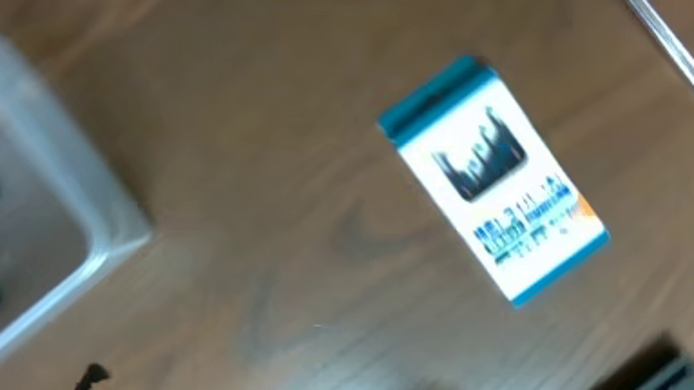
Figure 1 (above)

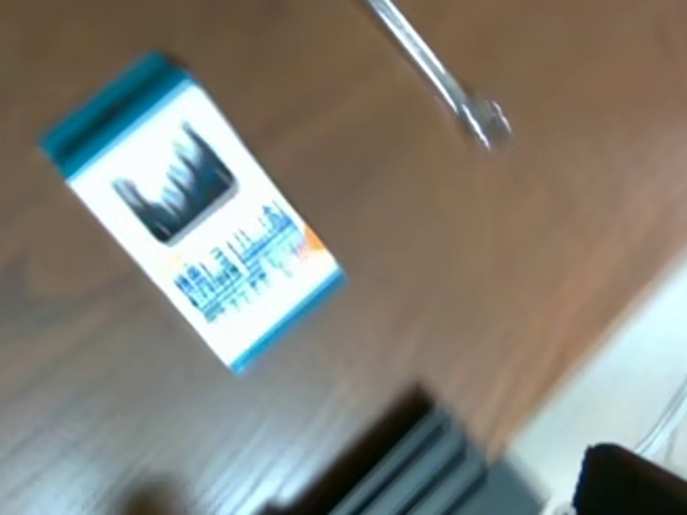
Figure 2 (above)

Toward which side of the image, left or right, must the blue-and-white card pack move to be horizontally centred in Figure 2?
right
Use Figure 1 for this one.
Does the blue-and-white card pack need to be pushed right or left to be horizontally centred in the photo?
left
